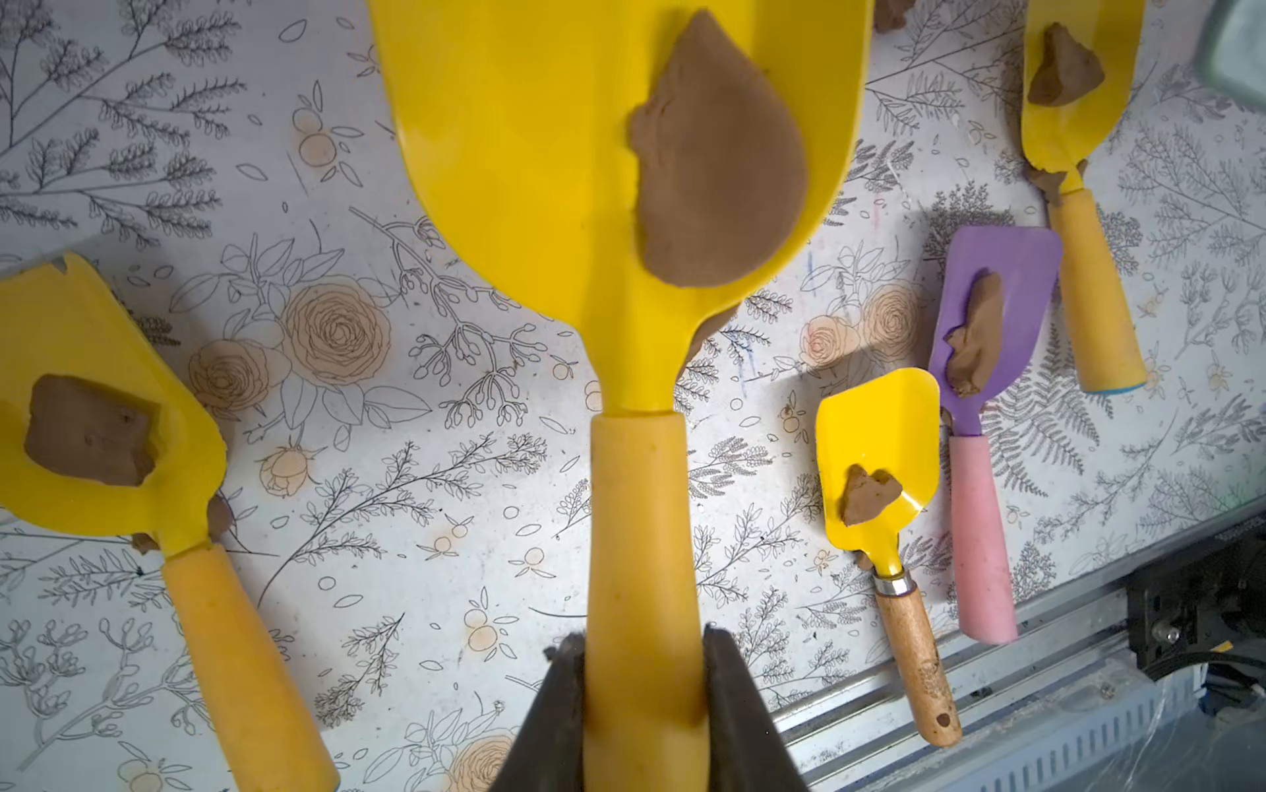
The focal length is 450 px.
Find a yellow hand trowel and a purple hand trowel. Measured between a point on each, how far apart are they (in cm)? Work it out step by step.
Yellow hand trowel: at (877, 422), depth ≈ 22.6 cm
Purple hand trowel: at (1022, 254), depth ≈ 22.9 cm
Difference in the image plane ≈ 11.1 cm
Depth difference = 22.9 − 22.6 = 0.3 cm
Total distance = √(difference in the image plane² + depth difference²) = √(11.1² + 0.3²) = 11.1 cm
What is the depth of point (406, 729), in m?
0.204
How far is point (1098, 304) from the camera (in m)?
0.235
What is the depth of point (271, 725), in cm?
16.2
